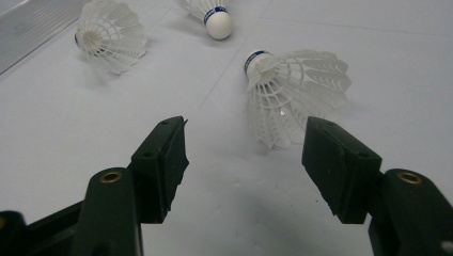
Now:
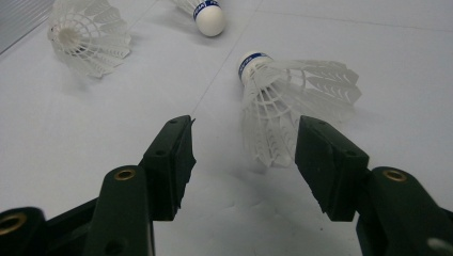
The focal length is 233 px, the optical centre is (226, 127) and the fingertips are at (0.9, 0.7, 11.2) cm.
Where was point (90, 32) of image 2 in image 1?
[110, 35]
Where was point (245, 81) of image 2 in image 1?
[249, 75]
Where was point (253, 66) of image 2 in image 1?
[257, 62]
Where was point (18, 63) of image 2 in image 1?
[44, 62]
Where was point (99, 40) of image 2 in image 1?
[118, 41]
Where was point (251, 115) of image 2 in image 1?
[255, 104]
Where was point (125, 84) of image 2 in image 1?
[141, 80]
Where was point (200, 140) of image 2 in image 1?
[208, 127]
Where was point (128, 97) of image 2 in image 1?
[144, 91]
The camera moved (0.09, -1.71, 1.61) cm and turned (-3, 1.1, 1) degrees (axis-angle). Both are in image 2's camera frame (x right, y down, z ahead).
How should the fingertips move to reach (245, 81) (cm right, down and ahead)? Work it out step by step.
In image 1: (249, 75)
Lens distortion: small
Without the rotation = (249, 75) rotated by (3, -1.1, -1) degrees = (244, 62)
Parallax in y = 62 - 81 = -19 px
Pixels from centre = 62 - 127 = -65 px
Depth = (focal length · move down - pixels from centre · move ahead) / parallax = (233 · (-1.71) - (-65) · 1.61) / (-19) = (-398.43 - (-104.65)) / (-19) = -293.78 / (-19) = 15.5 cm
Right of the camera = (x - centre x) · depth / focal length = (245 - 226) · 15.5 / 233 = 1.3 cm
Down from the camera = (y - centre y) · depth / focal length = (81 - 127) · 15.5 / 233 = -3.1 cm
From the fingertips = (right, down, depth) - fingertips = (1.3, -3.1, 15.5) - (0.9, 0.7, 11.2) = (0.4, -3.8, 4.3) cm
Between the fingers? no
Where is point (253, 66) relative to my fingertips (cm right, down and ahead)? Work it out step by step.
In image 1: (257, 62)
Lens distortion: small
Without the rotation = (257, 62) rotated by (3, -1.1, -1) degrees = (252, 48)
Parallax in y = 48 - 66 = -18 px
Pixels from centre = 48 - 127 = -79 px
Depth = (focal length · move down - pixels from centre · move ahead) / parallax = (233 · (-1.71) - (-79) · 1.61) / (-18) = (-398.43 - (-127.19)) / (-18) = -271.24 / (-18) = 15.1 cm
Right of the camera = (x - centre x) · depth / focal length = (253 - 226) · 15.1 / 233 = 1.7 cm
Down from the camera = (y - centre y) · depth / focal length = (66 - 127) · 15.1 / 233 = -4.0 cm
From the fingertips = (right, down, depth) - fingertips = (1.7, -4.0, 15.1) - (0.9, 0.7, 11.2) = (0.8, -4.7, 3.9) cm
Between the fingers? no
